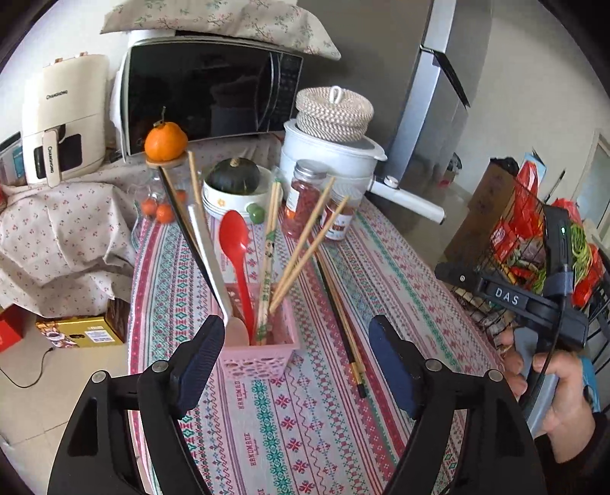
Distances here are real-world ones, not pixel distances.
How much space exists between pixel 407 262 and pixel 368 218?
0.168 m

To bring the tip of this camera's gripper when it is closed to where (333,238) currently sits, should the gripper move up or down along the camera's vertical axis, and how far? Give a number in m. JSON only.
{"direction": "up", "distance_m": 0.072}

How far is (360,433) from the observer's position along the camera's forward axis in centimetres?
21.9

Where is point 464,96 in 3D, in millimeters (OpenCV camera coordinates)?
(805, -776, 707)

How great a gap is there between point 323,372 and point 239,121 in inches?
23.27

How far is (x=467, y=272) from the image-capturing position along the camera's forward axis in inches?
6.32

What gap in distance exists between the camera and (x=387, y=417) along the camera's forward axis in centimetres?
23.7

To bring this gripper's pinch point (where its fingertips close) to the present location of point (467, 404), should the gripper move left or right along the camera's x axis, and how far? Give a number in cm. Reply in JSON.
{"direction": "right", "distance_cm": 6.3}

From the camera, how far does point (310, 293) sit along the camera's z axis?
38.0 cm

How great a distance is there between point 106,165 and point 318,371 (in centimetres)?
61.9

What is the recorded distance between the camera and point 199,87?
38.1 cm

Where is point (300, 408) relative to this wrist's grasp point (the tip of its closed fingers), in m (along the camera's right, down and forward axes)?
(0.004, 0.146, 0.108)

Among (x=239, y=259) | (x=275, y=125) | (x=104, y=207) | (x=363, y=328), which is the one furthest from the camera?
(x=275, y=125)

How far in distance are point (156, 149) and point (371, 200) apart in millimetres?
653

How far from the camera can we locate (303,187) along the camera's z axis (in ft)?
1.317

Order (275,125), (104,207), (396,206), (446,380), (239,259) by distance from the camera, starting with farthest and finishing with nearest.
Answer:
(396,206), (275,125), (104,207), (239,259), (446,380)

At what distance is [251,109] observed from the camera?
52.3 centimetres

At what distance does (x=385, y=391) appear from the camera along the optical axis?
0.875 ft

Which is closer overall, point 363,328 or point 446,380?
point 446,380

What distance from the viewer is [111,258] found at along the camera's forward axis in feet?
1.530

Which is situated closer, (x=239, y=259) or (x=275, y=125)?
(x=239, y=259)

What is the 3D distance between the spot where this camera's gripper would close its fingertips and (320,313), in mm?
230

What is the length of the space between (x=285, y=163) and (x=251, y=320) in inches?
15.31

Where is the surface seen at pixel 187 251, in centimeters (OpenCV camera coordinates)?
(-19.7, -1.1, 38.3)

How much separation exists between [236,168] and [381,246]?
0.360 meters

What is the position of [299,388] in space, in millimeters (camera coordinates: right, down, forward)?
(1, 162, 259)

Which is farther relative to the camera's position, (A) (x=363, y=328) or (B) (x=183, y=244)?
(B) (x=183, y=244)
